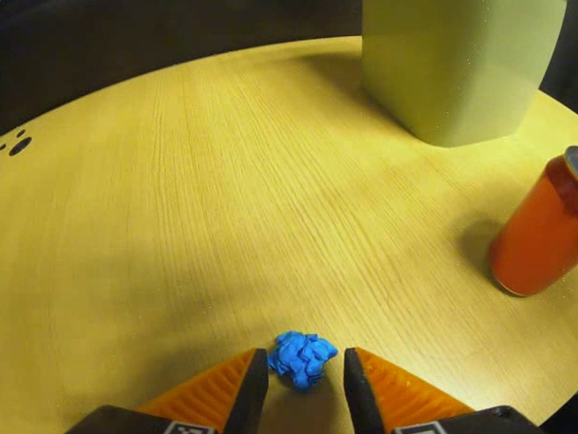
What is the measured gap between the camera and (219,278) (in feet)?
0.681

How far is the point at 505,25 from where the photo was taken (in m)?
0.161

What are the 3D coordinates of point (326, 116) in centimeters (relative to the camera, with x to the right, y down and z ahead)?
(4.4, -13.4, 33.7)

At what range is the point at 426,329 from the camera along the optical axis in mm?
173

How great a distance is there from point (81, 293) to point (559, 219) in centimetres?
34.3

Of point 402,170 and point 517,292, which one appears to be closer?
point 517,292

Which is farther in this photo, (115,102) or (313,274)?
(115,102)

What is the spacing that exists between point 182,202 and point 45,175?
244mm

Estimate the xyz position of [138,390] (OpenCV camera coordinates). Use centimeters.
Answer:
(-10.1, 12.9, 15.1)

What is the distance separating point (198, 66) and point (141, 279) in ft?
1.517

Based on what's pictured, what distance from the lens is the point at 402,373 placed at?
11.0 centimetres

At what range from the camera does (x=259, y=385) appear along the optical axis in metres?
0.115

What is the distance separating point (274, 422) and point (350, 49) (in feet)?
2.107

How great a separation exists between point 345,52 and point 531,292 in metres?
0.538

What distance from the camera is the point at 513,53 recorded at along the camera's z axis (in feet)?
0.621

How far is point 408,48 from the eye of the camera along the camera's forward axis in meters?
0.254

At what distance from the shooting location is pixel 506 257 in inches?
6.85

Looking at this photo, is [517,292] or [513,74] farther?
[513,74]

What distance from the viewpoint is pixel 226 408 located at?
86mm

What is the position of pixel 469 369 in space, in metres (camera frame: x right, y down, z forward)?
(0.117, 0.114, 0.150)

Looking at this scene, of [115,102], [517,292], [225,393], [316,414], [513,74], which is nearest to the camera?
[225,393]

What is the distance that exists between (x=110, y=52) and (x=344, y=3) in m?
0.453

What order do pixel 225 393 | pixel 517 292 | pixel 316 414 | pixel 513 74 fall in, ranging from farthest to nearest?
pixel 513 74 > pixel 517 292 > pixel 316 414 > pixel 225 393
